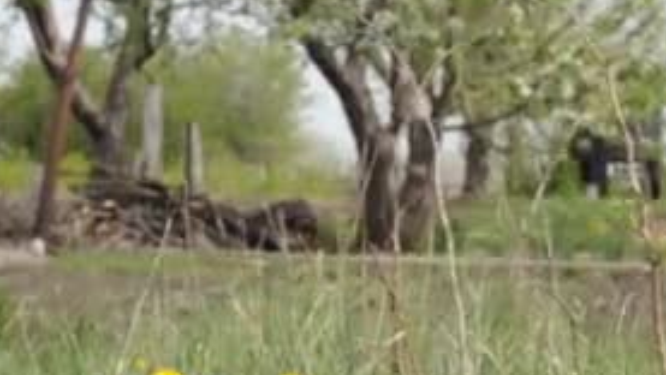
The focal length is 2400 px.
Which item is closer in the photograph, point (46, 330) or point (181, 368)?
point (181, 368)

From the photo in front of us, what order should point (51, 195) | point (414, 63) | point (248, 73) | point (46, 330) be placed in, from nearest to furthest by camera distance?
point (46, 330)
point (51, 195)
point (414, 63)
point (248, 73)

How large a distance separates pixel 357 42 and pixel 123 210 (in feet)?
5.90

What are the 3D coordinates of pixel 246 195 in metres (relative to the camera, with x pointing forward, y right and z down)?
(21.19, -0.76, 0.07)

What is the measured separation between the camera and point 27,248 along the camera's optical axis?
38.7 feet

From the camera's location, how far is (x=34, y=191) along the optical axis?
59.1ft

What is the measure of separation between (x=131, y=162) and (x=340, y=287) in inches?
570

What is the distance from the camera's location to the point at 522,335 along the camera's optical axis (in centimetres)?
506

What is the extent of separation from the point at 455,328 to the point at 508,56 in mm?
10456

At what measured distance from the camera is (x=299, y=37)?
1507cm

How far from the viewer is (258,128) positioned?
96.3 feet

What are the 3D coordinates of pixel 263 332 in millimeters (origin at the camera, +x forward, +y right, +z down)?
(5076, -146, 306)

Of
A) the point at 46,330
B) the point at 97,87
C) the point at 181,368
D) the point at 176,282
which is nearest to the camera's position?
the point at 181,368

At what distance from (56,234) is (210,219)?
52.8 inches

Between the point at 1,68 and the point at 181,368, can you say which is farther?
the point at 1,68

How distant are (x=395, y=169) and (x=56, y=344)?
7384 mm

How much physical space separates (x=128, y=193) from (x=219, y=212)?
0.95 meters

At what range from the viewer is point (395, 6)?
15.0 m

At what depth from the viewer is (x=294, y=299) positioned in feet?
18.0

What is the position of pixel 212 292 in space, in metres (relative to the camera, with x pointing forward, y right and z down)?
(6.87, -0.34, 0.30)

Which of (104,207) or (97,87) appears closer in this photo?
(104,207)

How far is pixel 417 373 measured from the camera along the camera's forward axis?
12.7 feet

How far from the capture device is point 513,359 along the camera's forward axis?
4.74 m
